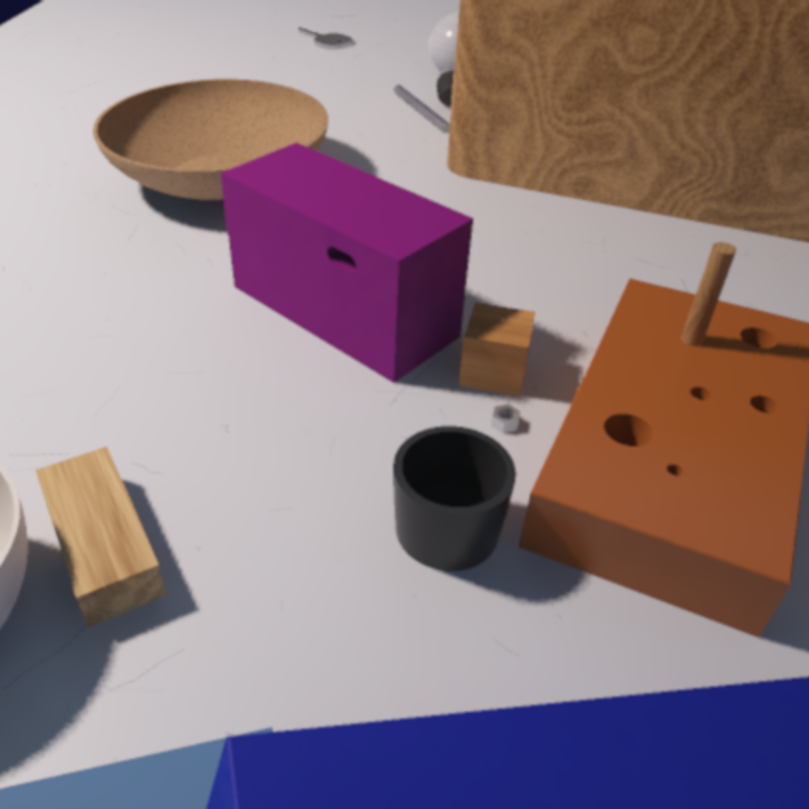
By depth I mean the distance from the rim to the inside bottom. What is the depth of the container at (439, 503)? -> 2.3 centimetres.
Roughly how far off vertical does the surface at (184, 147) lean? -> 61 degrees.
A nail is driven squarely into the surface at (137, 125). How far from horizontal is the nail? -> 42 degrees.
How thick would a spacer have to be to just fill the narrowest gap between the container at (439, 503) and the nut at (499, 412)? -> 3.4 centimetres.
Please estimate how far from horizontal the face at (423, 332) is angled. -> 90 degrees.
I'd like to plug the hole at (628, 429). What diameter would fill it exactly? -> 1.6 centimetres.
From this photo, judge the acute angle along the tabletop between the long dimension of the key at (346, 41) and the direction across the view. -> 45 degrees.
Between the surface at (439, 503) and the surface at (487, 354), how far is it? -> 6.8 centimetres.
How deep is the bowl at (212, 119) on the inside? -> 3.1 centimetres.
